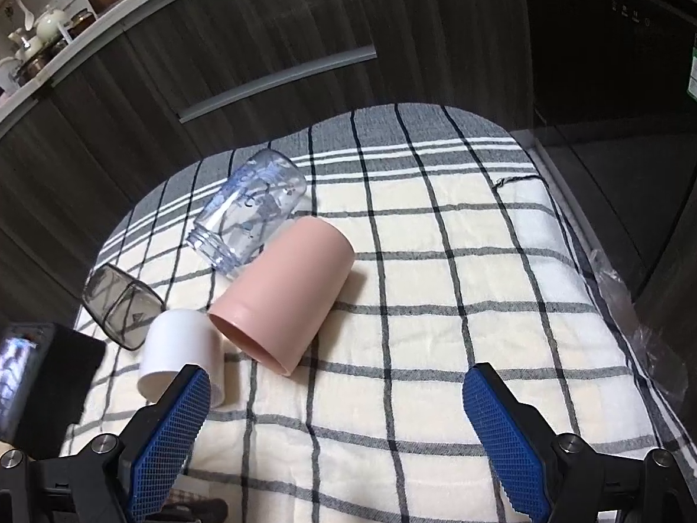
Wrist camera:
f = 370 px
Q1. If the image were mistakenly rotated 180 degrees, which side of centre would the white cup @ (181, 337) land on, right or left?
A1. Right

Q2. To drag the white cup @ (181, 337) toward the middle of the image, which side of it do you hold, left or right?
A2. Right

